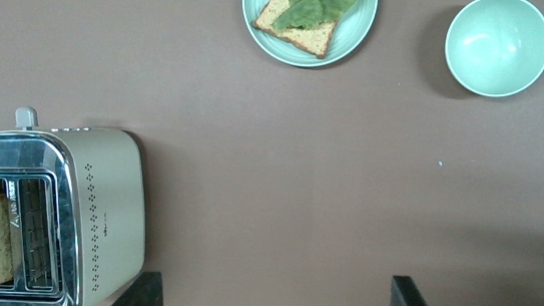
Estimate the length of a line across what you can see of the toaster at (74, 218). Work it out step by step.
Physical size: about 17.6 cm
Edges: (9, 218), (143, 218)
Apparent size = 143 - 9 = 134 px
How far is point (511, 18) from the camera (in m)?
0.53
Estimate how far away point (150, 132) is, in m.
0.62
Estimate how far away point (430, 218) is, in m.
0.59
